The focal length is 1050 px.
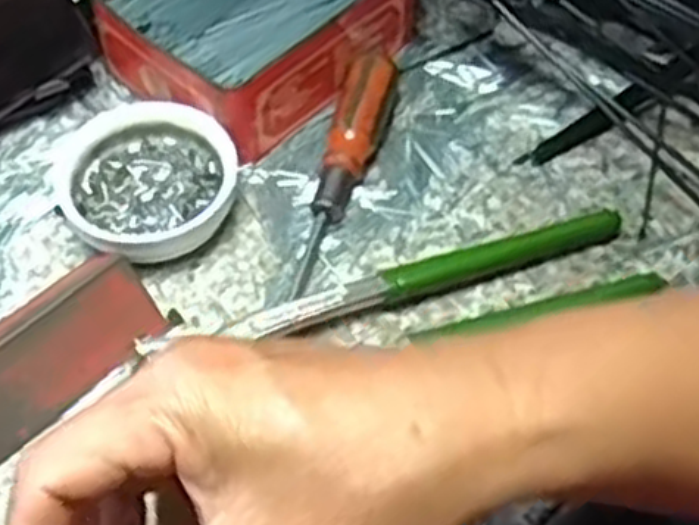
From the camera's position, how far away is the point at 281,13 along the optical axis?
0.467 m

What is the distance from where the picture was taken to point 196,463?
248 mm

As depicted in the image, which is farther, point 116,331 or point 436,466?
point 116,331

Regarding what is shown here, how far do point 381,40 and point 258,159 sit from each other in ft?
0.286

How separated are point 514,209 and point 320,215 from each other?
0.081m

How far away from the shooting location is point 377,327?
0.409 metres

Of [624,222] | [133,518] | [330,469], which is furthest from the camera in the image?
[624,222]

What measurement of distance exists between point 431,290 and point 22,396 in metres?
0.160

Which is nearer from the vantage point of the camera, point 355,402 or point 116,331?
point 355,402

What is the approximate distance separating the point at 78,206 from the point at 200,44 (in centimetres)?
9.1

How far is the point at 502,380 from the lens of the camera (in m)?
0.259

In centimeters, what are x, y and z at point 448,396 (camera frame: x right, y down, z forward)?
(2.3, 3.1, 25.3)

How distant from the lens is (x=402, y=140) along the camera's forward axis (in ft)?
1.522

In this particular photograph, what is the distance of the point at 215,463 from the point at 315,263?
0.184 metres

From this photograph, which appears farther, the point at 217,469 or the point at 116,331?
the point at 116,331

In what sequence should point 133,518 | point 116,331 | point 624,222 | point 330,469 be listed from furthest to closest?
point 624,222, point 116,331, point 133,518, point 330,469

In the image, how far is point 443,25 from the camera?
512 mm

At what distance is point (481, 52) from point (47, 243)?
22.1cm

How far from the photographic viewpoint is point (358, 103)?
450 millimetres

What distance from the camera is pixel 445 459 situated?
0.247 metres

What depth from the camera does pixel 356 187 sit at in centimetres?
44.7

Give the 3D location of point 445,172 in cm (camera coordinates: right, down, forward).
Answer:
(4.0, -3.8, 45.4)

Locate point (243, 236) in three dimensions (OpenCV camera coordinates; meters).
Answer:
(-0.044, -0.011, 0.434)
